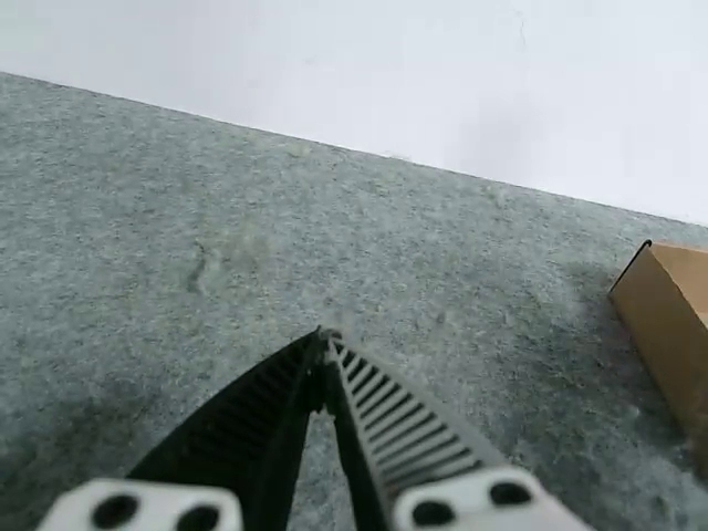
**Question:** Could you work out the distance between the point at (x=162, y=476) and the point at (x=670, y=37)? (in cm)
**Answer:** 45.6 centimetres

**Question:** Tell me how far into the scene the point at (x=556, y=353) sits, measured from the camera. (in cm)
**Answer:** 29.9 centimetres

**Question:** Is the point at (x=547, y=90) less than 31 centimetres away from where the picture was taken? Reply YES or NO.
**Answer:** NO

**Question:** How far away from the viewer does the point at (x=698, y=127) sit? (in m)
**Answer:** 0.421 metres

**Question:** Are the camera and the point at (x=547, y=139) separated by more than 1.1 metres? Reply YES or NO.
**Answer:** NO

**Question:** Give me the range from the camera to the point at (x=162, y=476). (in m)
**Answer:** 0.080 metres

